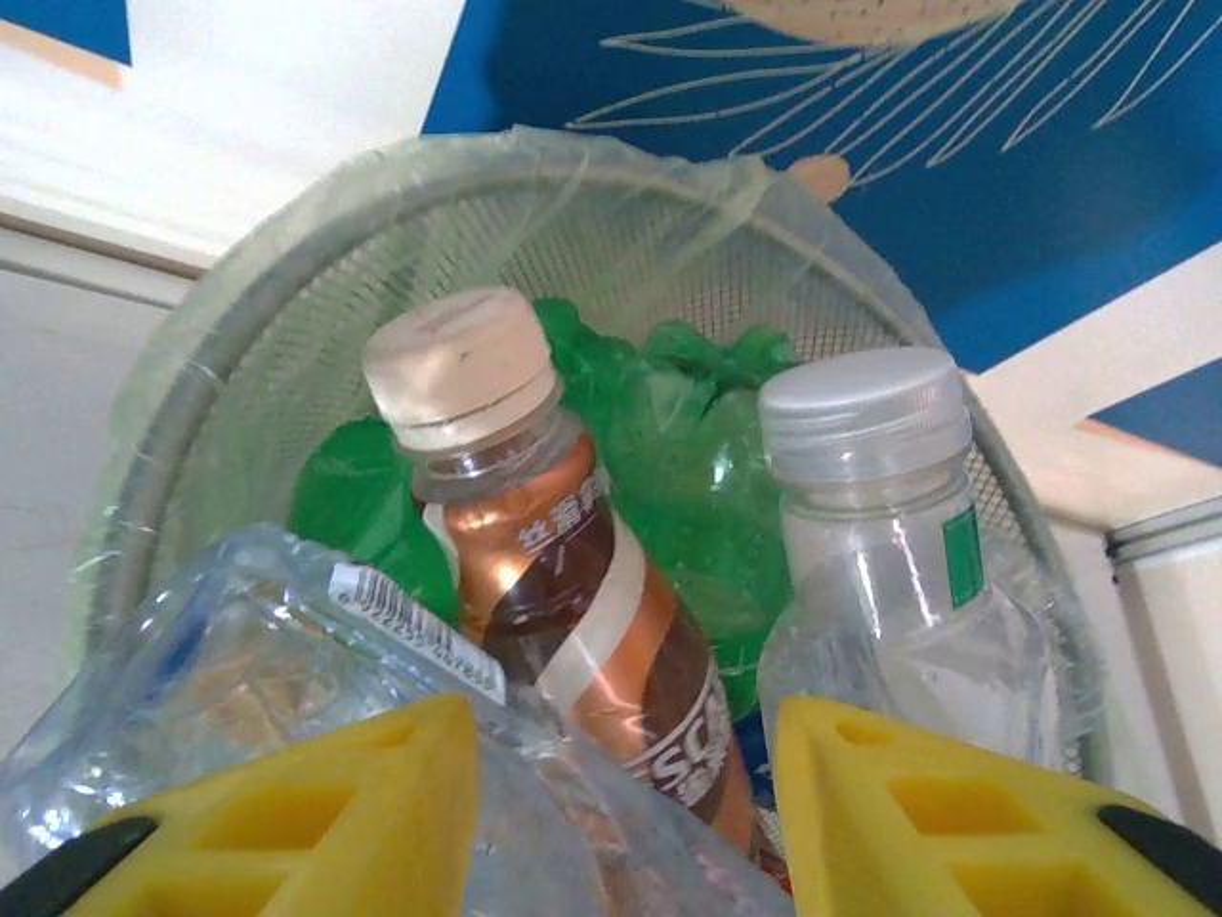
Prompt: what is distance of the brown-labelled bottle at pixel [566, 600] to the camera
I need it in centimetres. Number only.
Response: 14.4

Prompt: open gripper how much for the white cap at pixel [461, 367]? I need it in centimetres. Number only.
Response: 3.3

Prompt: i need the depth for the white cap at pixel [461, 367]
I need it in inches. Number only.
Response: 5.2

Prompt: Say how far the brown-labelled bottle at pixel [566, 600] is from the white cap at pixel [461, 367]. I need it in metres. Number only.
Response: 0.048

